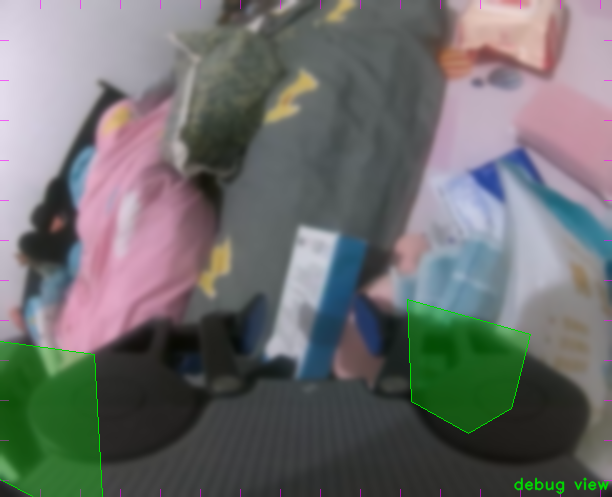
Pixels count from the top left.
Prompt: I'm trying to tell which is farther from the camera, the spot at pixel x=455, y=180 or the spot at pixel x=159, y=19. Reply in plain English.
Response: The spot at pixel x=159, y=19 is deeper.

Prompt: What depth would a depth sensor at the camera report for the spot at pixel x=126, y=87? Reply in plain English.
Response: Around 166.4 centimeters.

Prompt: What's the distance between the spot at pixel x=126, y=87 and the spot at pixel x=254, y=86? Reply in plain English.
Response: Looks like 209.8 centimeters.

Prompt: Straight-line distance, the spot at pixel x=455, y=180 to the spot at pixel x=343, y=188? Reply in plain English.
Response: 9.5 centimeters

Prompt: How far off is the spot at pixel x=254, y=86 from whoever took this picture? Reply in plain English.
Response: Somewhere near 39.4 centimeters.

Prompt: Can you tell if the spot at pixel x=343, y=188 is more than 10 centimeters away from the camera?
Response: Yes

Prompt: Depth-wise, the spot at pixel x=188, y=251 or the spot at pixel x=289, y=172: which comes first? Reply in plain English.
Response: Pretty sure it's the spot at pixel x=289, y=172.

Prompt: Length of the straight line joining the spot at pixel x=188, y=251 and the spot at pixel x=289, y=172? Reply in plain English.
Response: They're about 16.1 centimeters apart.

